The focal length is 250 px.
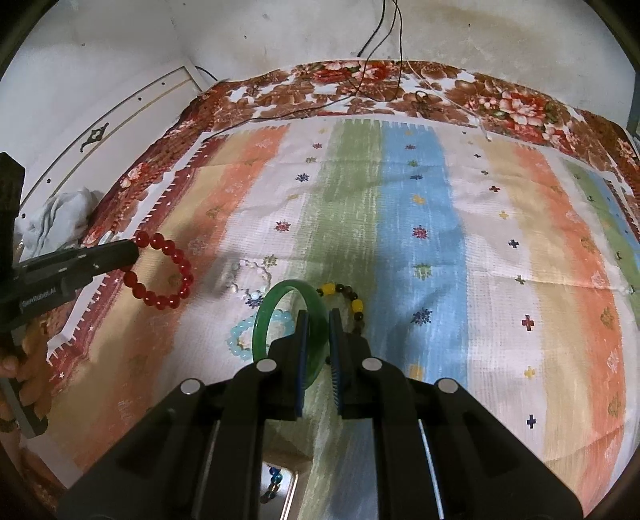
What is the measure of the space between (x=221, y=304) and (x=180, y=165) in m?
0.474

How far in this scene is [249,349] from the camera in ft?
0.808

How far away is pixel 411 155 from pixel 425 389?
44.0 centimetres

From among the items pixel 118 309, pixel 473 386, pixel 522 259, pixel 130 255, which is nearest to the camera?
pixel 130 255

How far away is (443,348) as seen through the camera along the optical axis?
21.4 cm

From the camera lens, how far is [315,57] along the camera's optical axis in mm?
740

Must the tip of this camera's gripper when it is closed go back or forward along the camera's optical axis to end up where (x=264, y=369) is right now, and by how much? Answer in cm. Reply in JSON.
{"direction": "back", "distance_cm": 5.3}

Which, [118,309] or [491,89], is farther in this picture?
[491,89]

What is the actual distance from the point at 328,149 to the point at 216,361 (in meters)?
0.418

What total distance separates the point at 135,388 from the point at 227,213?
307 mm

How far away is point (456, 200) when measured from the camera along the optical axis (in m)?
0.328

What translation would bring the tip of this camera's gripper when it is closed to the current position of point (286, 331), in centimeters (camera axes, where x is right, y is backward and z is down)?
(-3.7, -12.4, 4.1)

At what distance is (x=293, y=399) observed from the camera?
6.8 centimetres

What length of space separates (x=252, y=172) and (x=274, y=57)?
0.755 metres

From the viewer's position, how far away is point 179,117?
2.575 feet

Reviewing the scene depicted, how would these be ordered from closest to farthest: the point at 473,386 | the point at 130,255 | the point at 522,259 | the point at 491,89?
the point at 130,255, the point at 473,386, the point at 522,259, the point at 491,89

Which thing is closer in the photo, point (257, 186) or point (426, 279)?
point (426, 279)

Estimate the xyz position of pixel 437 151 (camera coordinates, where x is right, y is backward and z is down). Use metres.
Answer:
(0.231, -0.411, -0.211)

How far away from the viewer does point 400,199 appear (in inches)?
13.51

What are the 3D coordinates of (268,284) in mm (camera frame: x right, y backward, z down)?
(-63, -293, 31)

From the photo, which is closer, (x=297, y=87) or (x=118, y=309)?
(x=118, y=309)

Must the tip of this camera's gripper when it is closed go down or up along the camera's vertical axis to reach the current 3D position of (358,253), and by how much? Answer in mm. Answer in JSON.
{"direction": "up", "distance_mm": 43}

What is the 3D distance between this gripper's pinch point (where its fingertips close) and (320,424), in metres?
0.136

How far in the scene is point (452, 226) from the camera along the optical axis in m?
0.299

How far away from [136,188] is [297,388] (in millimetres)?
718

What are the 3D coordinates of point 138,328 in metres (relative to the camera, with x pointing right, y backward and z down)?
(-0.263, -0.272, 0.101)

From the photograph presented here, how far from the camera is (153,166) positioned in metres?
0.576
